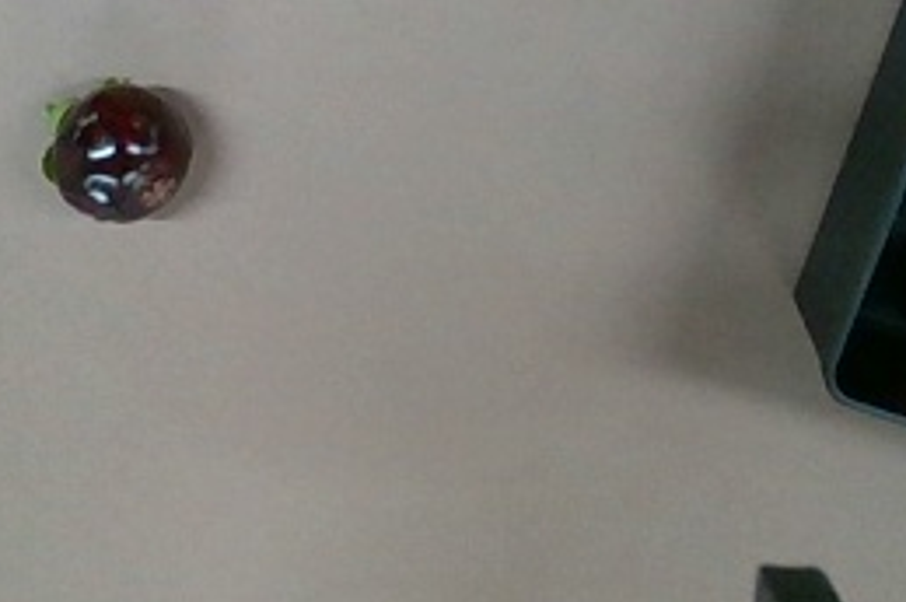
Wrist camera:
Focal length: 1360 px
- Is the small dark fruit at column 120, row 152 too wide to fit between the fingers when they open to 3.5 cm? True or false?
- true
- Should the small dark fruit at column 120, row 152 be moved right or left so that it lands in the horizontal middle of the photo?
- right
